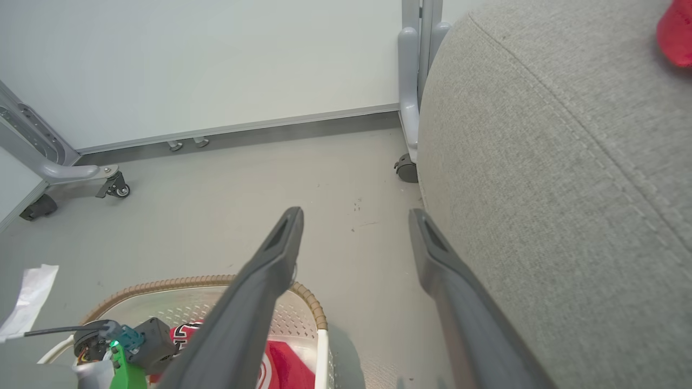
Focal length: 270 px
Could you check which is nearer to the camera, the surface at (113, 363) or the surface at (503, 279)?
The surface at (503, 279).
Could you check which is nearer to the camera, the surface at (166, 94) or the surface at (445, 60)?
The surface at (445, 60).
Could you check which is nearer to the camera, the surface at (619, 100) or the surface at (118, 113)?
The surface at (619, 100).
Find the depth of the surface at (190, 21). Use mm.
~508 millimeters.
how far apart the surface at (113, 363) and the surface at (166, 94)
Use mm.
~593 millimeters.
